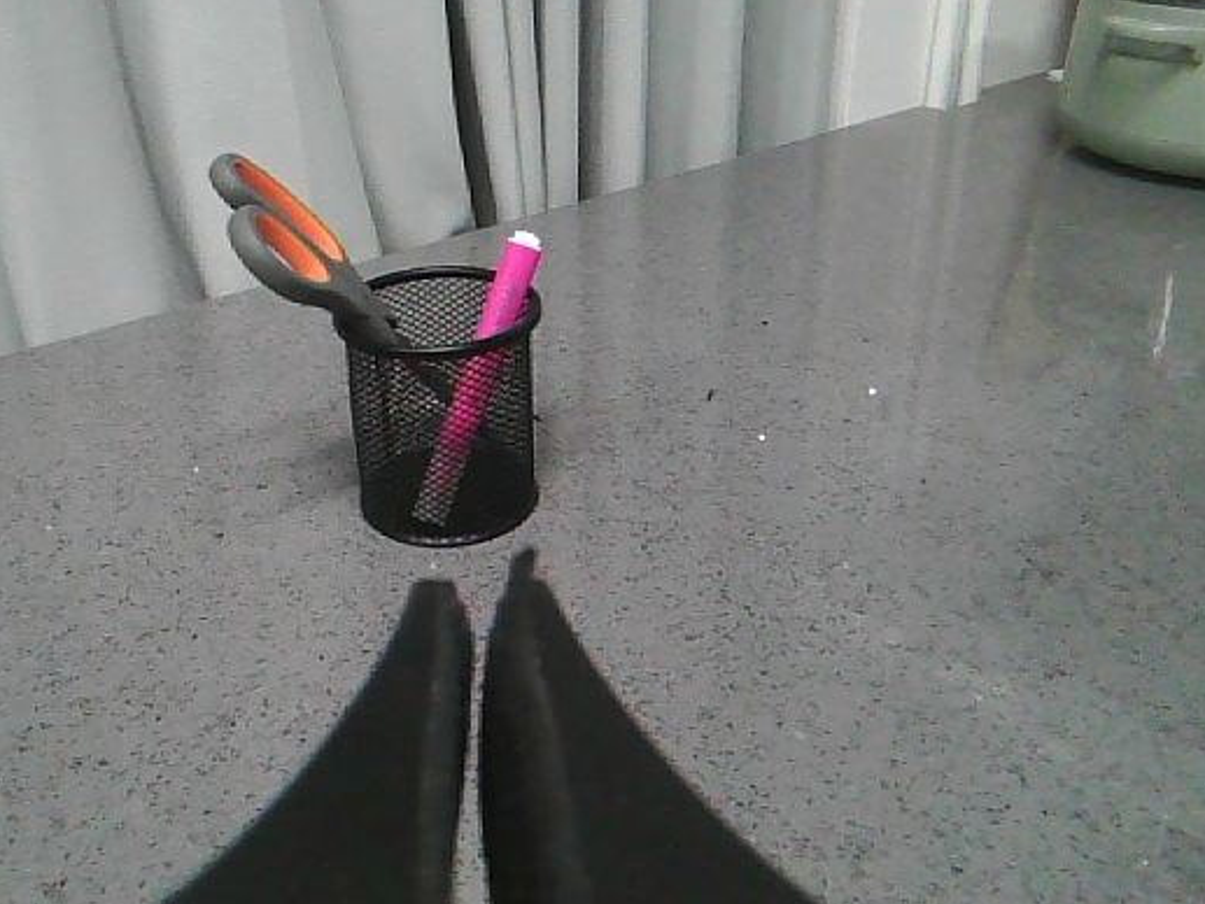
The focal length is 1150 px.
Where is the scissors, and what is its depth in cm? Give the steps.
Position in the image: (283, 243)
Opposite edges: (211, 170), (387, 346)
Span in the image = sqrt((387 - 211)^2 + (346 - 170)^2) = 249 px
Real span: about 9.9 cm
Depth = focal length * real span / span in the image = 1150 * 9.9 / 249 = 45.7 cm
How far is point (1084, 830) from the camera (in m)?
0.351
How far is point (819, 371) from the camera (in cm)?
62.7
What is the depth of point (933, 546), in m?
0.481
